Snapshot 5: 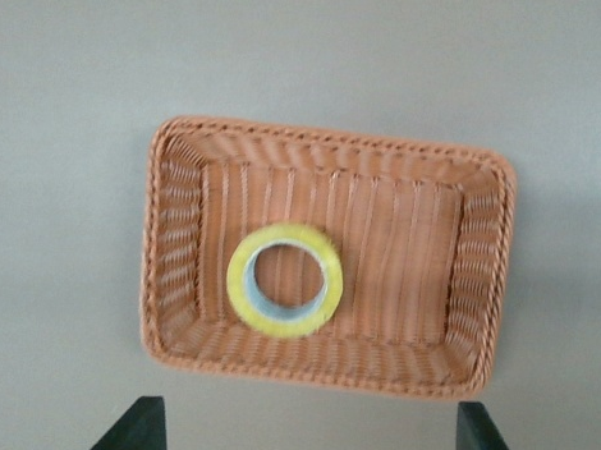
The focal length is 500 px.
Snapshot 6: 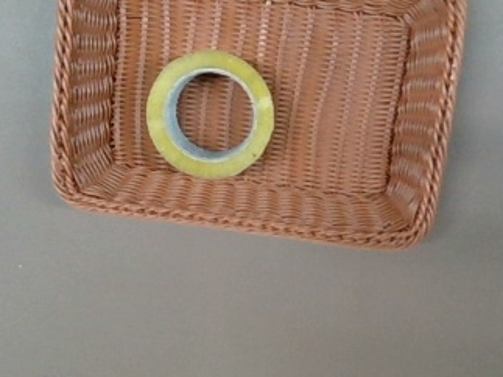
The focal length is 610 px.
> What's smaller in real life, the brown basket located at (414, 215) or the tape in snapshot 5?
tape
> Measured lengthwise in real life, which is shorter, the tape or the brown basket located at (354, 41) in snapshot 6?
tape
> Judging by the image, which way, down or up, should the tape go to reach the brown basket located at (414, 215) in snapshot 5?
up
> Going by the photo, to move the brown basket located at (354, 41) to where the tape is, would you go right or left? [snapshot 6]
left
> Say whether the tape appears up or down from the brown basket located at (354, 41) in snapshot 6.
down
